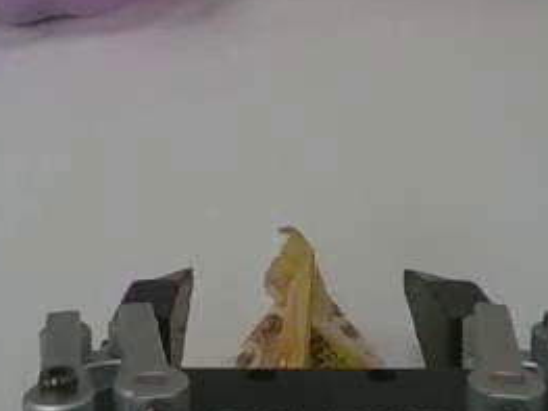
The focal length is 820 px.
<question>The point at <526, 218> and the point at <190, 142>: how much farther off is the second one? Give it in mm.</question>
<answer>57 millimeters</answer>
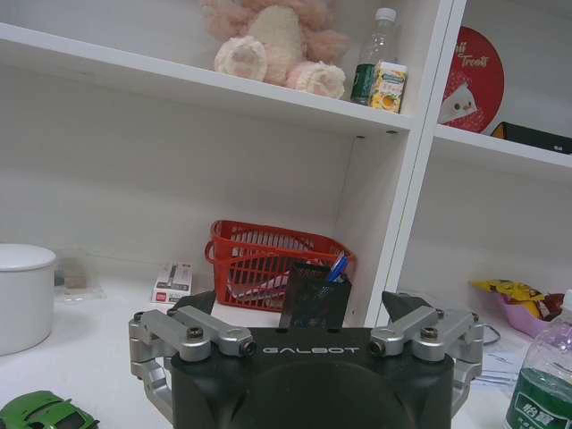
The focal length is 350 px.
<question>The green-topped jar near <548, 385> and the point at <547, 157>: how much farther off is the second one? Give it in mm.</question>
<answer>208 millimeters</answer>
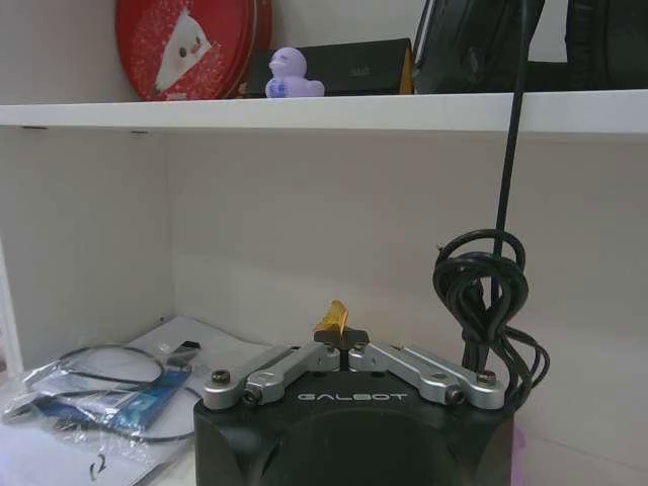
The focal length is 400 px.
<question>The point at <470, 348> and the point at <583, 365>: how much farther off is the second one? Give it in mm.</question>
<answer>225 millimeters</answer>
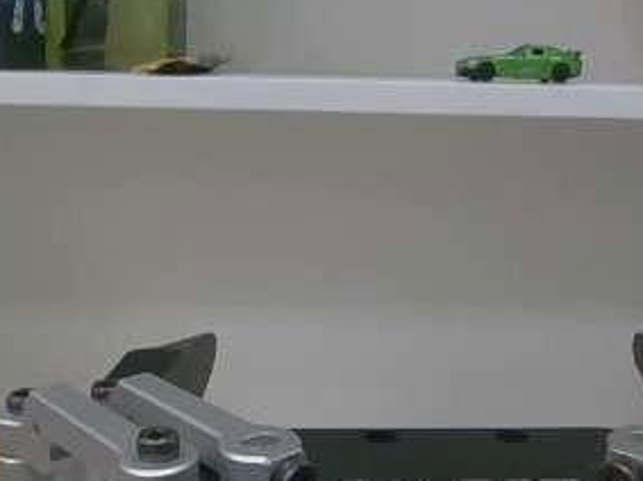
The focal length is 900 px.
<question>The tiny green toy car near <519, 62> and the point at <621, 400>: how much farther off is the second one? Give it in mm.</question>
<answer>233 millimeters</answer>
